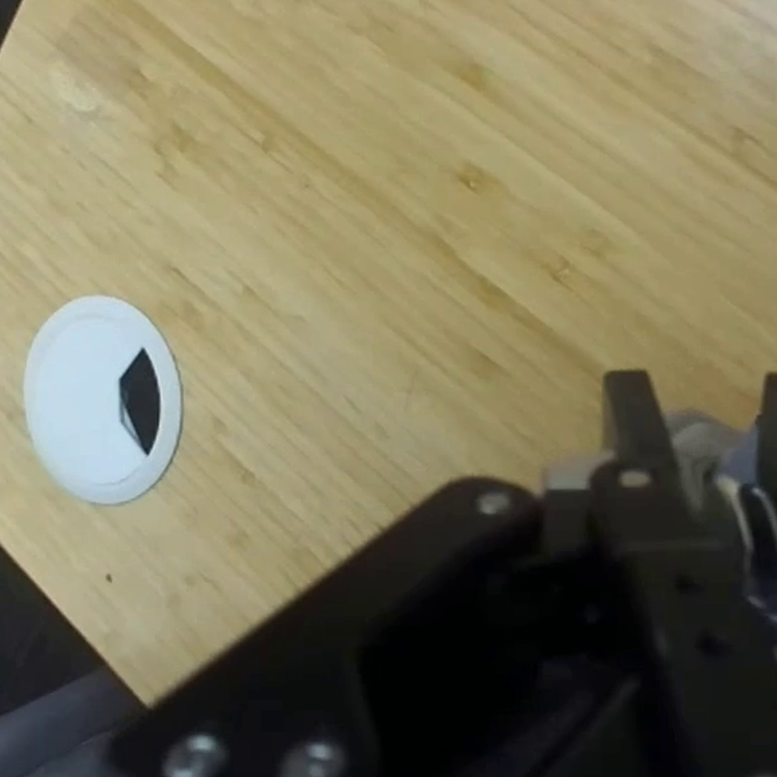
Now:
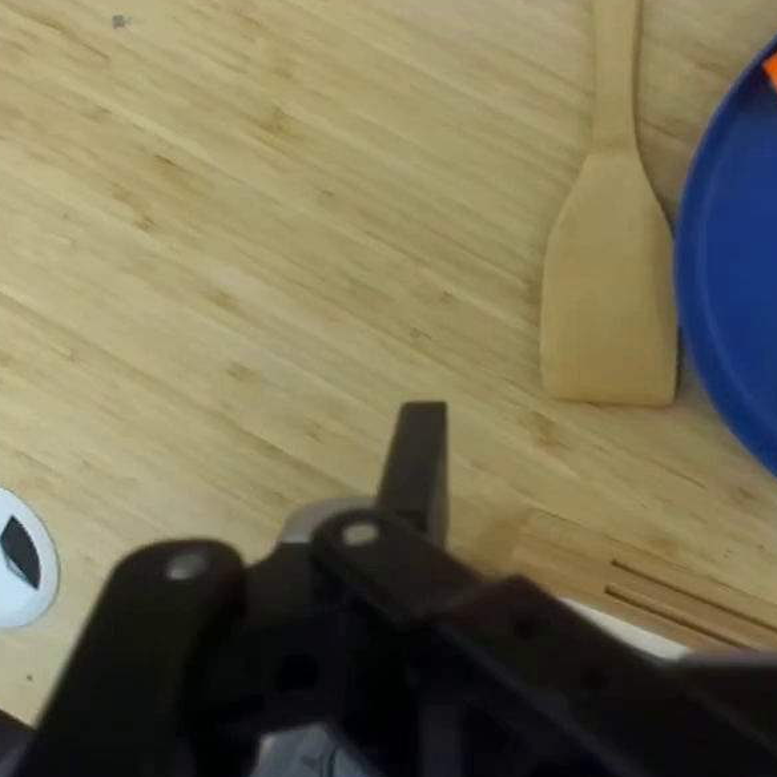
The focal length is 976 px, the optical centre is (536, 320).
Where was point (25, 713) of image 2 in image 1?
[95, 633]
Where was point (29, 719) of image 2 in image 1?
[100, 643]
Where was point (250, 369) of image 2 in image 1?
[490, 176]
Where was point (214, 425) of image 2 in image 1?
[424, 253]
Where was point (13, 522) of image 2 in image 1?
[143, 359]
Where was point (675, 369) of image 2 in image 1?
out of view
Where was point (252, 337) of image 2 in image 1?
[501, 130]
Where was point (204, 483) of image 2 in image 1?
[391, 336]
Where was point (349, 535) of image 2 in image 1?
on the gripper
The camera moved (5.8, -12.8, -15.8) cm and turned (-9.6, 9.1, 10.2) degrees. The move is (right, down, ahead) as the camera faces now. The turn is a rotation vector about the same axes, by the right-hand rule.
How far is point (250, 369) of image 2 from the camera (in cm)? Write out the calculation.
In image 1: (490, 176)
Lens distortion: small
With the camera's turn undone = (490, 176) rotated by (9.6, -9.1, -10.2) degrees = (286, 24)
Disparity in y = 24 − 369 = -345 px
Pixels from centre = 24 − 320 = -296 px
Depth = (focal length × move down − pixels from centre × move ahead) / disparity = (976 × (-12.8) − (-296) × (-15.8)) / (-345) = (-12492.8 − 4676.8) / (-345) = -17169.6 / (-345) = 49.8 cm
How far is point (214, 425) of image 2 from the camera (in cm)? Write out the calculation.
In image 1: (424, 253)
Lens distortion: small
With the camera's turn undone = (424, 253) rotated by (9.6, -9.1, -10.2) degrees = (232, 117)
Disparity in y = 117 − 425 = -308 px
Pixels from centre = 117 − 320 = -203 px
Depth = (focal length × move down − pixels from centre × move ahead) / disparity = (976 × (-12.8) − (-203) × (-15.8)) / (-308) = (-12492.8 − 3207.4) / (-308) = -15700.2 / (-308) = 51.0 cm
